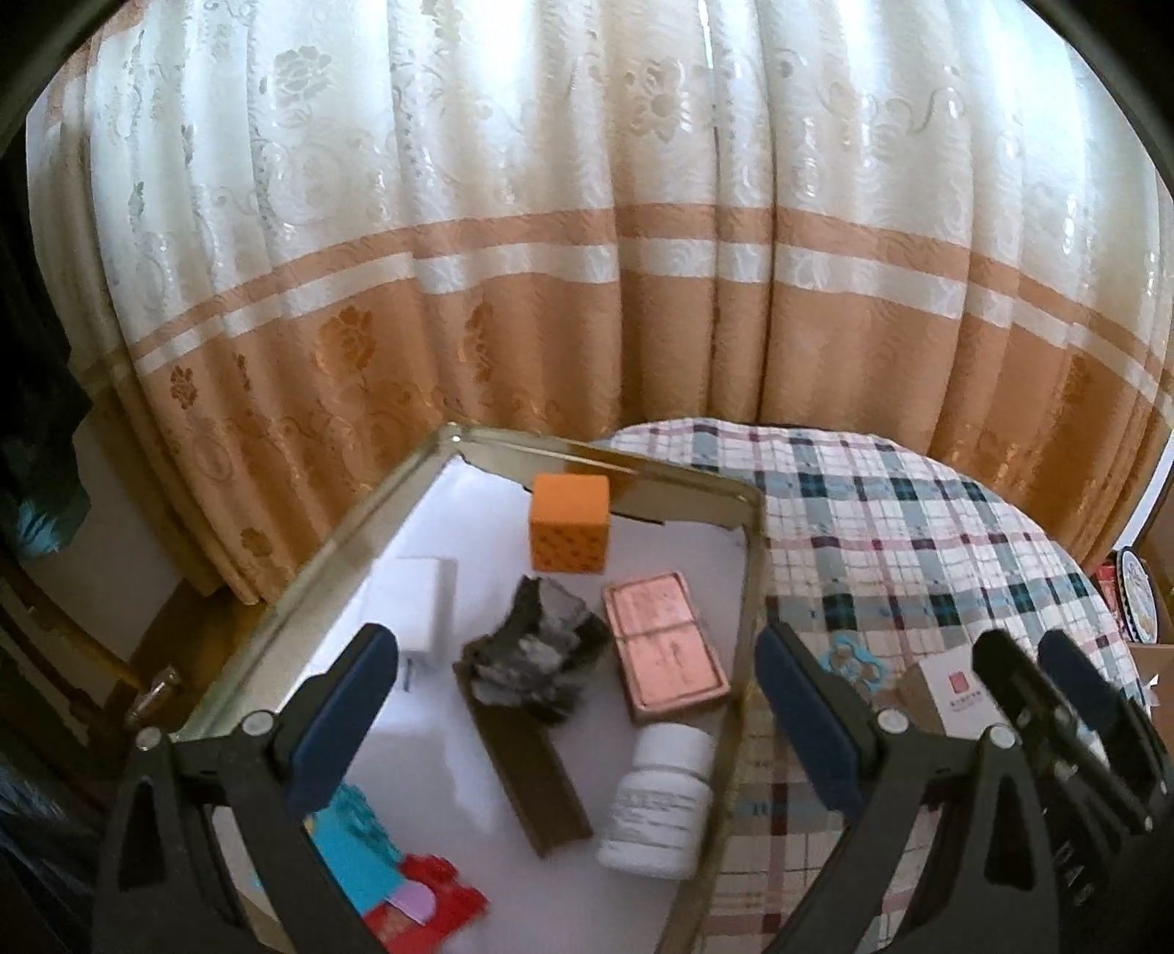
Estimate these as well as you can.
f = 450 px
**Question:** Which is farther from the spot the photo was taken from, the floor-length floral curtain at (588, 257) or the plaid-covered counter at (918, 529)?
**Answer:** Farther: the floor-length floral curtain

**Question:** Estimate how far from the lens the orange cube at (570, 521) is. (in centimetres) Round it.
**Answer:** Roughly 22 cm from the viewpoint.

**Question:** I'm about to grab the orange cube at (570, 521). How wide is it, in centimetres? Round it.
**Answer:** The orange cube at (570, 521): about 4 cm.

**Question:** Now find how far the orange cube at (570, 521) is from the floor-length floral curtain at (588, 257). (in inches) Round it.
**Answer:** Best guess: 10 in.

